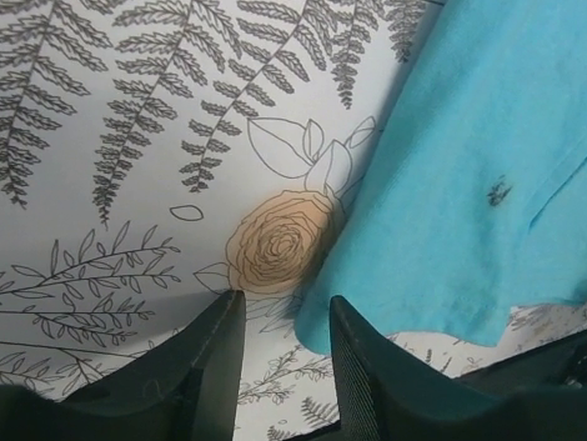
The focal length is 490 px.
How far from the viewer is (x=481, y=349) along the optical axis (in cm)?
27.7

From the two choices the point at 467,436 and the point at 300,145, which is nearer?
the point at 467,436

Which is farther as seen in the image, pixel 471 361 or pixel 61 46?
pixel 471 361

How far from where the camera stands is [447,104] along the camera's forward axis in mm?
131

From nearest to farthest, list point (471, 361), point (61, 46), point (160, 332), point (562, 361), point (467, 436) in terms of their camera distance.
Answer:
point (467, 436), point (61, 46), point (160, 332), point (471, 361), point (562, 361)

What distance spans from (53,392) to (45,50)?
9.5cm

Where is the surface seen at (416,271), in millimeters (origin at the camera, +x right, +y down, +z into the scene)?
(44, 19, 176)

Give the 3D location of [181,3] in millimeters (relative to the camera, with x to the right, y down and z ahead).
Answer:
(-21, -42, 95)

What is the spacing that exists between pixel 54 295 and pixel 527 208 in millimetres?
169

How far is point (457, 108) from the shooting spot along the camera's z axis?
13.4 centimetres

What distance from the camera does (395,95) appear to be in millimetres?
136

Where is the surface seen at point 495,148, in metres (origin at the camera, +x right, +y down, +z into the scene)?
(0.066, -0.023, 0.161)

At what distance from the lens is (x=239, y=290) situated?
5.85 inches

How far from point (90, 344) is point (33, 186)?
2.02 inches

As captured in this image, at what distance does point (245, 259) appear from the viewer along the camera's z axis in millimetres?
142

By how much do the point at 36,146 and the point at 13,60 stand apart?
17 millimetres

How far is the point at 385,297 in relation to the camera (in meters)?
0.173

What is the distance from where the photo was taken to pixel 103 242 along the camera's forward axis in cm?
11.6

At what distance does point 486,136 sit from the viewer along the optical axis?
0.509 feet

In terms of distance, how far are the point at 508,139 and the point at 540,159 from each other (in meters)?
0.025

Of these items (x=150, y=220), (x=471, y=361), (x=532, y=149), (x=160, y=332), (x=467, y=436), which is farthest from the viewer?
(x=471, y=361)

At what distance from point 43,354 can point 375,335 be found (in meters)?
0.086

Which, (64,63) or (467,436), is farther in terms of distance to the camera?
(64,63)
